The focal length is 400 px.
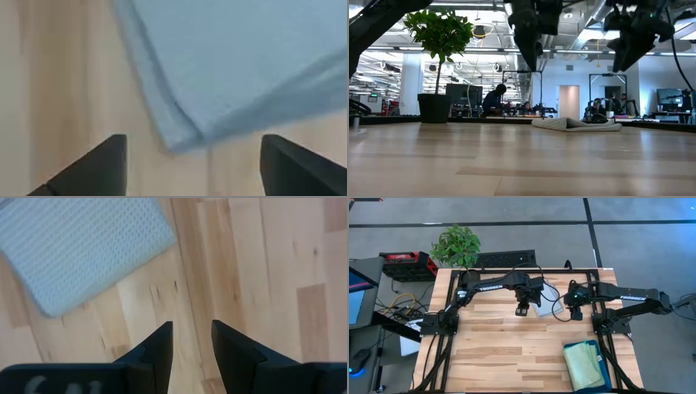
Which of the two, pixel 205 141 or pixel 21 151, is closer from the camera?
pixel 21 151

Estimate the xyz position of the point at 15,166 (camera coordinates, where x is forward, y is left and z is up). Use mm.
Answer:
(236, 96, -41)

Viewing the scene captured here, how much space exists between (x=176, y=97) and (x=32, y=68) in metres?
0.092

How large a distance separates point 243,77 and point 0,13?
0.161m

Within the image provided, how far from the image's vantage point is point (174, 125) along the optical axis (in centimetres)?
25.7

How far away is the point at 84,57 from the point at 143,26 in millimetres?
43

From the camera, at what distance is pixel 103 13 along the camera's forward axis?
0.818 ft

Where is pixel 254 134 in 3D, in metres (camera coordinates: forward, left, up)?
(0.267, -0.054, -0.024)

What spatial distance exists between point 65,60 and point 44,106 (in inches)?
1.23

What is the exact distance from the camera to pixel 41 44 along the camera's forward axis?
0.790 feet

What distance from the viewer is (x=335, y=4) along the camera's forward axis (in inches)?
11.14

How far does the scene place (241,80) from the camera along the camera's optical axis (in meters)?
0.267

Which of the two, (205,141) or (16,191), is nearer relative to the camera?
(16,191)

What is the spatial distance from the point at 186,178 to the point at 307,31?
132 millimetres

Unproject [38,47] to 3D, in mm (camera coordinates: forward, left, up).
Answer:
(240, 84, 32)

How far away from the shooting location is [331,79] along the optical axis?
11.04 inches

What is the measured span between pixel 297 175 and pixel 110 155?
1.59 inches

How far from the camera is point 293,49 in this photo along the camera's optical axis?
275mm

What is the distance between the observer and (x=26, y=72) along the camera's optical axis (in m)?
0.239

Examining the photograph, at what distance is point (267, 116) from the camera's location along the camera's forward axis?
270 millimetres
